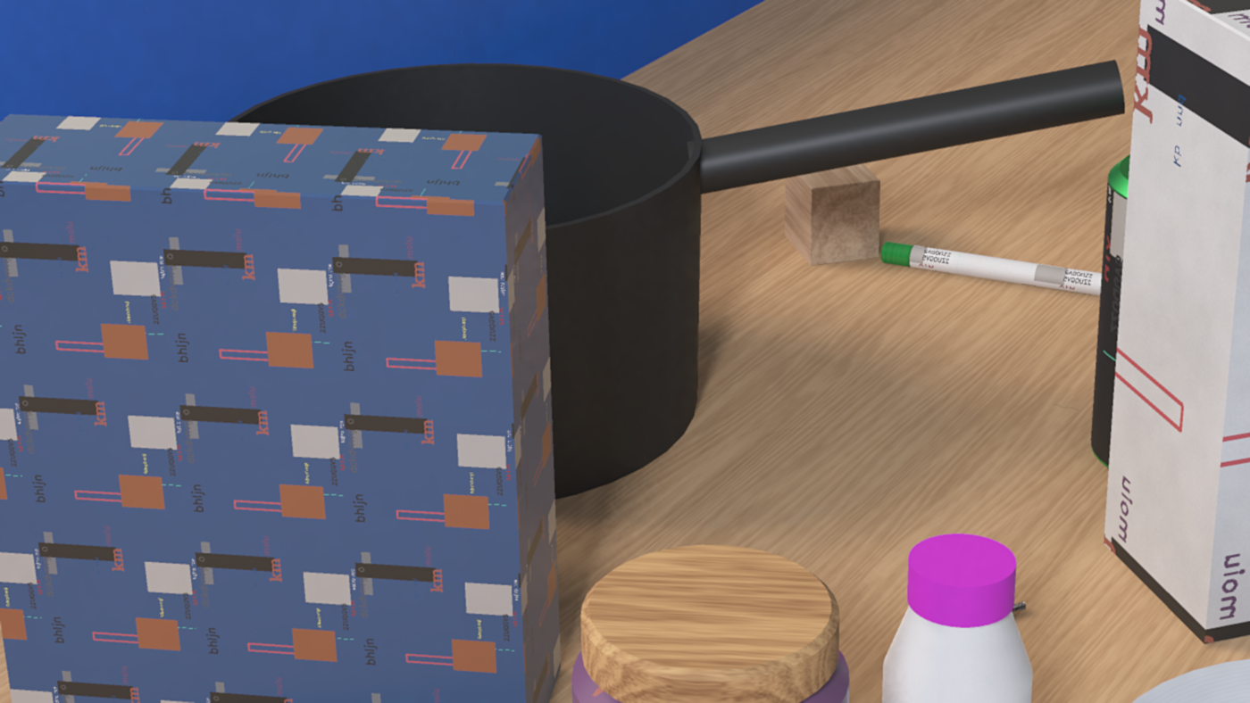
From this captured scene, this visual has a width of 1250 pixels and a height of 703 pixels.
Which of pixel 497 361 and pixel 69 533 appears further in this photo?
pixel 69 533

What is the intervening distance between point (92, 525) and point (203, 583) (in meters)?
0.040

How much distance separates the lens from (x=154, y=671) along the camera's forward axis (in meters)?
0.841

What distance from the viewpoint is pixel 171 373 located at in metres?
0.791

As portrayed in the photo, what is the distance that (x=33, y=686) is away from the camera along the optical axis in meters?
0.851

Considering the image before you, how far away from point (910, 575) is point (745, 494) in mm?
284

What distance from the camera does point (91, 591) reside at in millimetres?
831

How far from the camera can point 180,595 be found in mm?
826

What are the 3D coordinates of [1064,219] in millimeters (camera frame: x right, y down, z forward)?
(213, -64, 1243)

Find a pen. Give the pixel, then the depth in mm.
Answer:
(992, 268), 1172 mm

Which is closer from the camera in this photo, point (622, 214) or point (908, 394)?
point (622, 214)

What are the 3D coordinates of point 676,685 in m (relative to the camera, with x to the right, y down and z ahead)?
(0.012, 0.079, 0.602)

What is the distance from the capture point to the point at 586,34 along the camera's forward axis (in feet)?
5.003

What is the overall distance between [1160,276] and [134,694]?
37.5 centimetres

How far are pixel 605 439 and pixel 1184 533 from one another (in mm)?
230

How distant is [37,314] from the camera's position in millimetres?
790

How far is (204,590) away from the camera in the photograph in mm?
824

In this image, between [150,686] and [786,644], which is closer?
[786,644]
